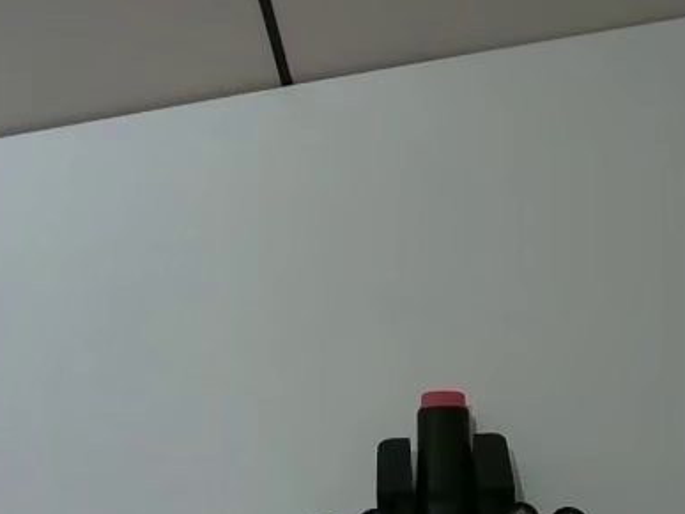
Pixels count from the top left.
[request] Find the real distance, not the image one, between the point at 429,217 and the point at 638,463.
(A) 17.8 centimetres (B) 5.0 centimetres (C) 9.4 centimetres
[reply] C
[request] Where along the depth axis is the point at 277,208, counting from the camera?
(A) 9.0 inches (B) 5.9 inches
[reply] A
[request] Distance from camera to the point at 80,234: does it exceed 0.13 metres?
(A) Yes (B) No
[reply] A
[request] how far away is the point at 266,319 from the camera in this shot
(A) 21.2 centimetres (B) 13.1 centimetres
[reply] A
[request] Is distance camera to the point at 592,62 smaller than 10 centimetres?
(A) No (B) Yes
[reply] A
